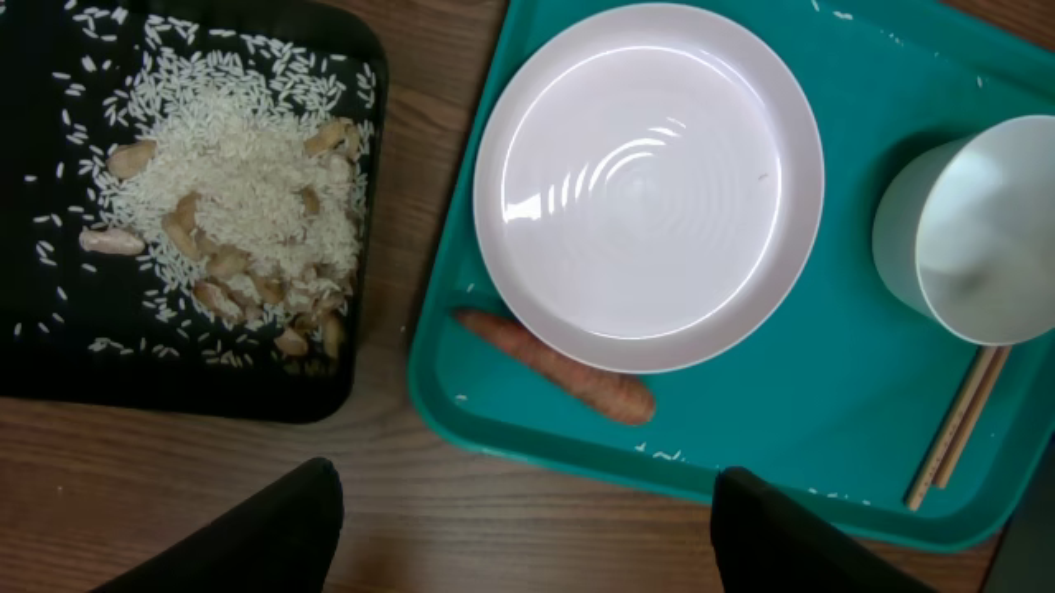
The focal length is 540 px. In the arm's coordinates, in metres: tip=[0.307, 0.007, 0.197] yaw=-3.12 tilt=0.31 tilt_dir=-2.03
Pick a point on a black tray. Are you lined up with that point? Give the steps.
Black tray: at (56, 371)
Where the gripper would land: (472, 293)
Offset right in the image ≈ -0.209 m
Offset up in the image ≈ -0.034 m
Image right, in the arm's axes = (cos(yaw), sin(yaw)) = (cos(-3.12), sin(-3.12)) = (-1.000, -0.022)
Image up, in the arm's axes = (-sin(yaw), cos(yaw)) = (0.022, -1.000)
Move = offset right * image right + offset up * image up = -0.209 * (-1.000, -0.022) + (-0.034) * (0.022, -1.000) = (0.208, 0.039) m
New position = tip + move = (0.307, 0.007) + (0.208, 0.039) = (0.515, 0.046) m
Distance to move = sqrt(0.208^2 + 0.039^2) = 0.212 m
Lined up (within 0.02 m)? 0.212 >= 0.02, so no
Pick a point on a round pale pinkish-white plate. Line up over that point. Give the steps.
Round pale pinkish-white plate: at (650, 186)
Where the gripper would land: (472, 293)
Offset right in the image ≈ 0.095 m
Offset up in the image ≈ 0.058 m
Image right, in the arm's axes = (cos(yaw), sin(yaw)) = (cos(-3.12), sin(-3.12)) = (-1.000, -0.022)
Image up, in the arm's axes = (-sin(yaw), cos(yaw)) = (0.022, -1.000)
Move = offset right * image right + offset up * image up = 0.095 * (-1.000, -0.022) + 0.058 * (0.022, -1.000) = (-0.094, -0.060) m
New position = tip + move = (0.307, 0.007) + (-0.094, -0.060) = (0.213, -0.053) m
Distance to move = sqrt((-0.094)^2 + (-0.060)^2) = 0.112 m
Already lined up (within 0.02 m)? 0.112 >= 0.02, so no
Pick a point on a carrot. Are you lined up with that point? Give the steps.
Carrot: at (614, 392)
Where the gripper would land: (472, 293)
Offset right in the image ≈ 0.074 m
Offset up in the image ≈ -0.052 m
Image right, in the arm's axes = (cos(yaw), sin(yaw)) = (cos(-3.12), sin(-3.12)) = (-1.000, -0.022)
Image up, in the arm's axes = (-sin(yaw), cos(yaw)) = (0.022, -1.000)
Move = offset right * image right + offset up * image up = 0.074 * (-1.000, -0.022) + (-0.052) * (0.022, -1.000) = (-0.075, 0.050) m
New position = tip + move = (0.307, 0.007) + (-0.075, 0.050) = (0.232, 0.057) m
Distance to move = sqrt((-0.075)^2 + 0.050^2) = 0.090 m
Lined up (within 0.02 m)? 0.090 >= 0.02, so no
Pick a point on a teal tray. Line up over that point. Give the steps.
Teal tray: at (815, 406)
Where the gripper would land: (472, 293)
Offset right in the image ≈ 0.212 m
Offset up in the image ≈ -0.076 m
Image right, in the arm's axes = (cos(yaw), sin(yaw)) = (cos(-3.12), sin(-3.12)) = (-1.000, -0.022)
Image up, in the arm's axes = (-sin(yaw), cos(yaw)) = (0.022, -1.000)
Move = offset right * image right + offset up * image up = 0.212 * (-1.000, -0.022) + (-0.076) * (0.022, -1.000) = (-0.214, 0.071) m
New position = tip + move = (0.307, 0.007) + (-0.214, 0.071) = (0.093, 0.078) m
Distance to move = sqrt((-0.214)^2 + 0.071^2) = 0.225 m
Already lined up (within 0.02 m)? 0.225 >= 0.02, so no
